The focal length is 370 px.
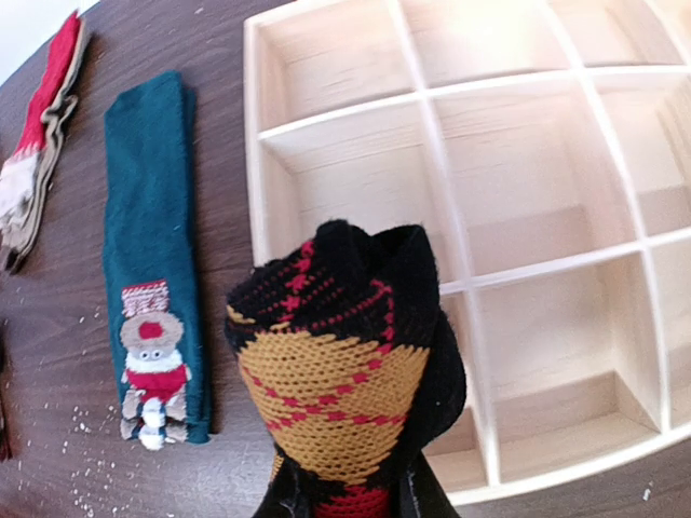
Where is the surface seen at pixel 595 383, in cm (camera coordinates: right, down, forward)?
(13.1, 6.8, 15.9)

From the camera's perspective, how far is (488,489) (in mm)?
120

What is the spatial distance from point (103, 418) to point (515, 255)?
31.0 cm

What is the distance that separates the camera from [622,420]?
141 mm

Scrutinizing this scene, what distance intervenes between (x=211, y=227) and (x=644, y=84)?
280 millimetres

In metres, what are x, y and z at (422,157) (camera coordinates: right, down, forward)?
(0.040, -0.056, 0.199)

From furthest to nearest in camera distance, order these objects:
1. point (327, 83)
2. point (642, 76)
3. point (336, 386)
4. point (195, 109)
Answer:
point (195, 109)
point (327, 83)
point (642, 76)
point (336, 386)

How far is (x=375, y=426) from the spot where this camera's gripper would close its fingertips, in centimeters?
3.7

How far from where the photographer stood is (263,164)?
17.1cm

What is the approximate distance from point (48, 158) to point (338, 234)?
1.245ft

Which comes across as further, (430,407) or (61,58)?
(61,58)

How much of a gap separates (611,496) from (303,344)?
21.9 centimetres

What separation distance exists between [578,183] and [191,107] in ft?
0.868

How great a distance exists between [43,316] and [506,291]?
37.5 cm

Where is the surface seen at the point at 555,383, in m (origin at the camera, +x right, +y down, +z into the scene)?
(0.107, 0.067, 0.164)

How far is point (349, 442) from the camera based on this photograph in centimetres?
6.2

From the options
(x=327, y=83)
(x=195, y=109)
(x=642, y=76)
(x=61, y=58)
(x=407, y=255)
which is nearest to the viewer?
(x=407, y=255)

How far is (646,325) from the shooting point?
0.131 meters

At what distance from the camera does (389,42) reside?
0.703 ft

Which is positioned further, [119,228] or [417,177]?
[119,228]

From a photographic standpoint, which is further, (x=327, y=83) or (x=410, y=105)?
(x=327, y=83)

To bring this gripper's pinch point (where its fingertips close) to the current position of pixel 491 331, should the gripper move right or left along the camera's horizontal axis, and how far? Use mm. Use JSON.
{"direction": "right", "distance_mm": 71}

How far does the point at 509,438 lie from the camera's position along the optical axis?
0.165 m

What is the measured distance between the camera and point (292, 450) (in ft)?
0.212

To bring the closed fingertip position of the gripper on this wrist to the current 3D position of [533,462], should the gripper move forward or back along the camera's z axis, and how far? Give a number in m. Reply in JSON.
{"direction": "forward", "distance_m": 0.040}

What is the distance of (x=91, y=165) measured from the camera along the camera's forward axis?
0.266 metres

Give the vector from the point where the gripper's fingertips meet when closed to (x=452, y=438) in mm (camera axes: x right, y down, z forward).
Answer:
(52, 40, 78)
